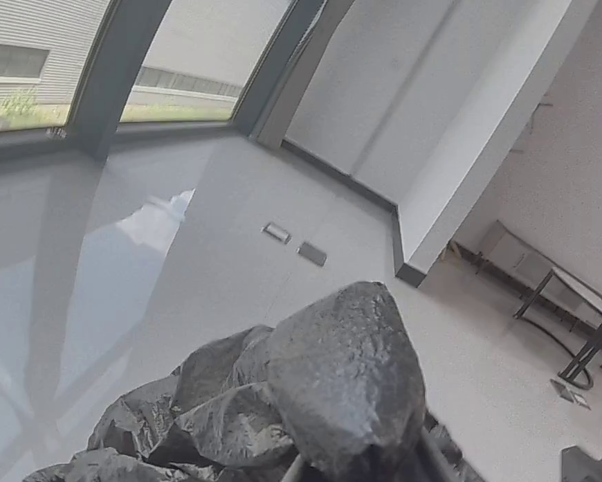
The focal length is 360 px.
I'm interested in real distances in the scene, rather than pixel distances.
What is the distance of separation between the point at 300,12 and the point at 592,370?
129.22 inches

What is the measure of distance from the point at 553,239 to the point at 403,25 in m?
2.125

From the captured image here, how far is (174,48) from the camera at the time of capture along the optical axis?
1.433 metres

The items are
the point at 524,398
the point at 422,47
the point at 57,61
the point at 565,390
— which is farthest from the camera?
the point at 422,47

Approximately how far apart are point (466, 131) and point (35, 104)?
2.024 meters

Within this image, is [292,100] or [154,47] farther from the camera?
[292,100]

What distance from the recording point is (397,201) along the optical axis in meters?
2.781

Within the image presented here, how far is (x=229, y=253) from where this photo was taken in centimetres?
118.3

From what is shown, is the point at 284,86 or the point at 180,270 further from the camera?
the point at 284,86

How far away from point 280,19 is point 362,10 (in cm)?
66.1

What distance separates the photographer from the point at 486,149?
1.440 m

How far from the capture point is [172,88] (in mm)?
1619

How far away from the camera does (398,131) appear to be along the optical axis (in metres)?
2.621

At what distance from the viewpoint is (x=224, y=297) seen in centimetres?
98.1

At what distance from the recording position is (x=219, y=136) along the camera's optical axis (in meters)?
2.212

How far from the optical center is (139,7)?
982 millimetres

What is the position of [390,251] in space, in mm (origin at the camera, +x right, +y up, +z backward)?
(518, -62, -2041)

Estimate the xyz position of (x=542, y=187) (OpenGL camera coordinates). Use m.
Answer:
(1.901, 0.406, -2.407)

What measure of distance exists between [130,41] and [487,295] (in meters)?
2.424

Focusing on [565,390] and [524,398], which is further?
[565,390]

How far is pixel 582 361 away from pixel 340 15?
2701 millimetres

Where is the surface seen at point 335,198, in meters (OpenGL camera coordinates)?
(0.227, 0.284, -2.383)

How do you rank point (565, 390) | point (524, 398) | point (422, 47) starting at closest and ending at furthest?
1. point (524, 398)
2. point (565, 390)
3. point (422, 47)
